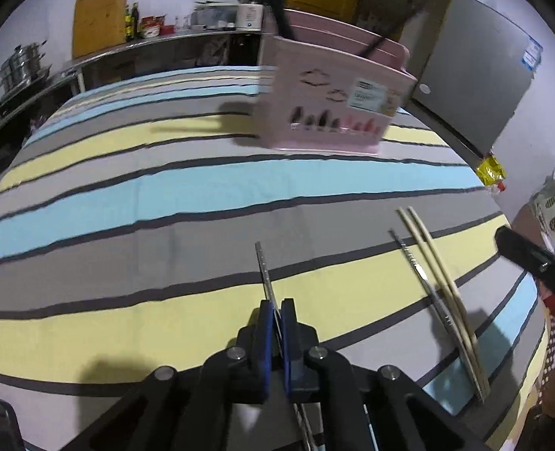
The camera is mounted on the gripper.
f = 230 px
Find which of the point at column 253, row 45 and the point at column 372, row 404 lies farther from the camera. Answer: The point at column 253, row 45.
How much distance separates the camera from the point at column 430, row 255? Answer: About 6.7 inches.
What's the additional depth of the point at column 454, row 113 compared with the point at column 464, row 176? Answer: About 20.3 inches.
Given 4 inches, is the point at column 152, row 396 nearer the camera than that? Answer: Yes.
How far is the point at column 251, row 78 from where the picture was taken? Answer: About 14.1 inches.
So how far is the point at column 464, row 176 from the point at column 372, row 404? Answer: About 14.5 inches.
